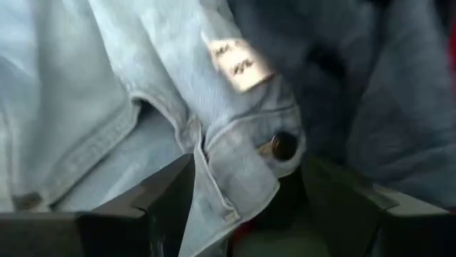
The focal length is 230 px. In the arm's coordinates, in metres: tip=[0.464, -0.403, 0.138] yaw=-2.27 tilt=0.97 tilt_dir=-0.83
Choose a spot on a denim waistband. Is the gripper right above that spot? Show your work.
Denim waistband: at (235, 143)
Spot straight below the gripper: (249, 168)
Error right in the picture: about -0.008 m
Error up in the picture: about 0.010 m
Picture right, in the arm's axes = (cos(yaw), sin(yaw)) = (cos(-2.27), sin(-2.27)) = (-0.644, -0.765)
Picture up, in the arm's axes = (-sin(yaw), cos(yaw)) = (0.765, -0.644)
Move = error right * picture right + error up * picture up = -0.008 * (-0.644, -0.765) + 0.010 * (0.765, -0.644) = (0.013, 0.000) m
Goal = tip + move = (0.464, -0.403) + (0.013, 0.000) = (0.477, -0.403) m
Distance to move = sqrt(0.013^2 + 0.000^2) = 0.013 m
Lined up (within 0.02 m)? 0.013 < 0.02, so yes
